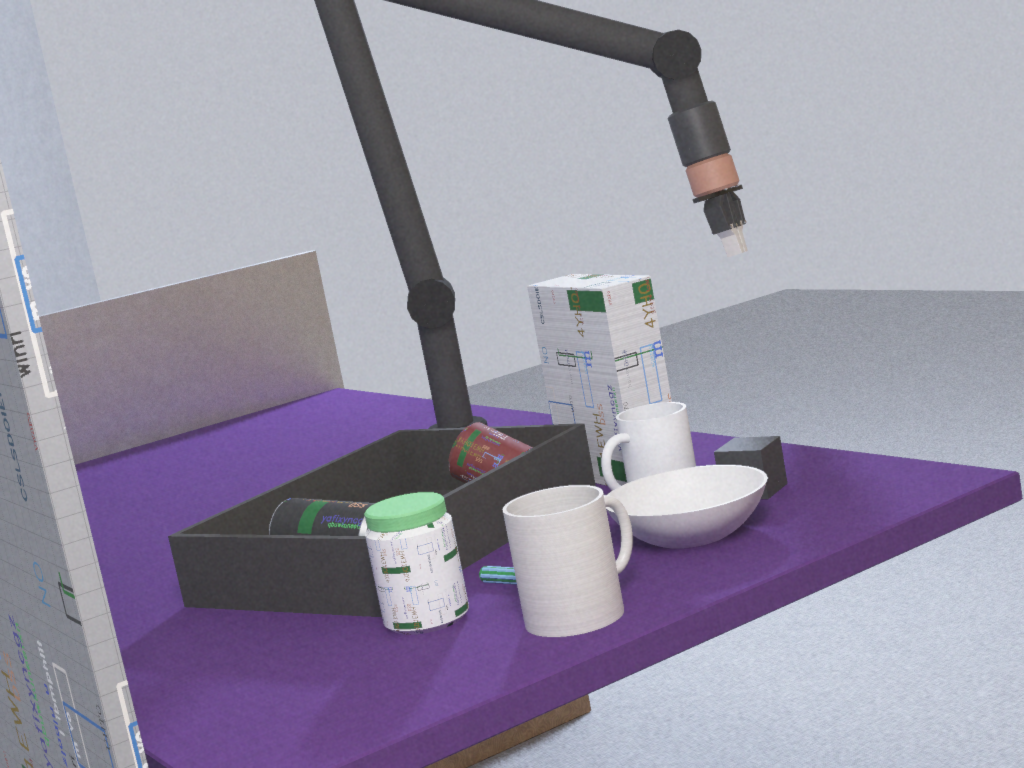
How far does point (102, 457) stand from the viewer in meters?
2.498

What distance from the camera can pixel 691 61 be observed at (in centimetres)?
200.9

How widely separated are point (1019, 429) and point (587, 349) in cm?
320.8

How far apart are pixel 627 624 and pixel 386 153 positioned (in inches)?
33.67

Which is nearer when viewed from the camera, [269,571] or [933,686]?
[269,571]

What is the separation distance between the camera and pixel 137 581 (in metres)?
1.746

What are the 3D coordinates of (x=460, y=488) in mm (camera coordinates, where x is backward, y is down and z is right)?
(-1573, 102, -50)

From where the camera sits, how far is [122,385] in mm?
2517

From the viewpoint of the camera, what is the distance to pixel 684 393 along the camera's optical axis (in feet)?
19.506

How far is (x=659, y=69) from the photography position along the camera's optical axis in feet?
6.591

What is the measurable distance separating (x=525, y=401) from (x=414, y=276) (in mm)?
4333

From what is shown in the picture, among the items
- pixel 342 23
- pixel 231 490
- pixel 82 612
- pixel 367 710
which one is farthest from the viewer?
pixel 231 490

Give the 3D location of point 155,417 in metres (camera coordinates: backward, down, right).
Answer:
(-2.550, 0.053, -0.563)

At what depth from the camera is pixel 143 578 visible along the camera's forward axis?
175.4 cm

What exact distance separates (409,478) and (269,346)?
815mm

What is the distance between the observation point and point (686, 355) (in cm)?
666.3

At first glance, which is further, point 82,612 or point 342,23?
point 342,23
